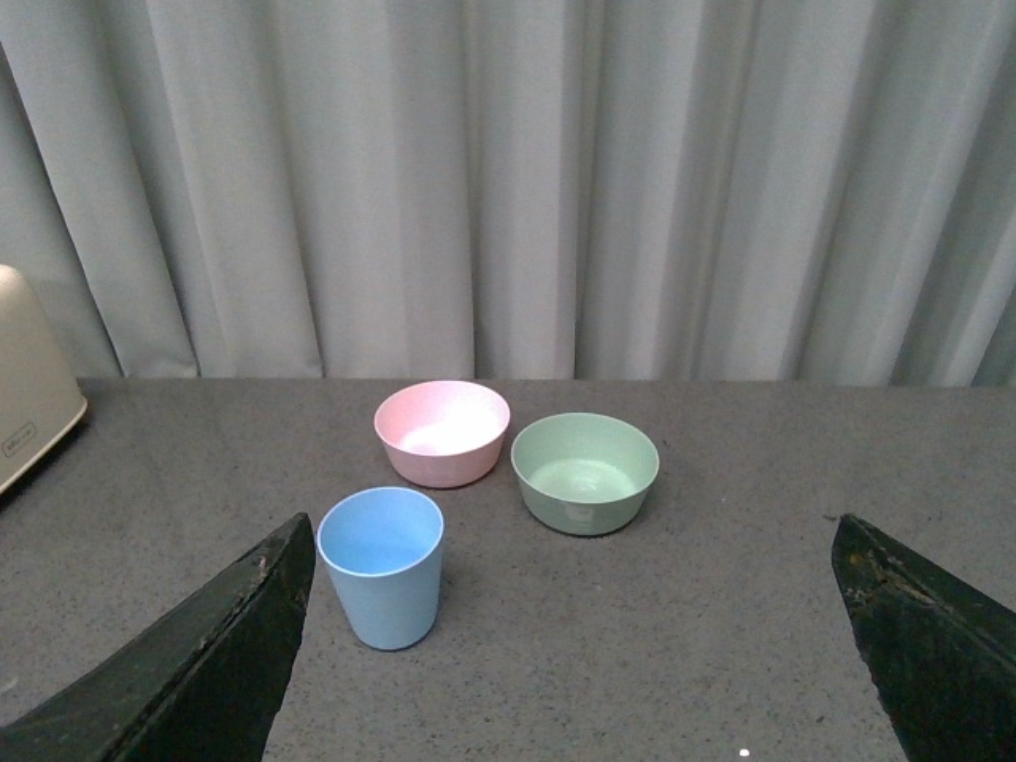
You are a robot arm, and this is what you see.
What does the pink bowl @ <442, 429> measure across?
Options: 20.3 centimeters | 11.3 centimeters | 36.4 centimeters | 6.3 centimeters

11.3 centimeters

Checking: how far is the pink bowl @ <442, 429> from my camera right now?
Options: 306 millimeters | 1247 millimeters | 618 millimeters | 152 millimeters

618 millimeters

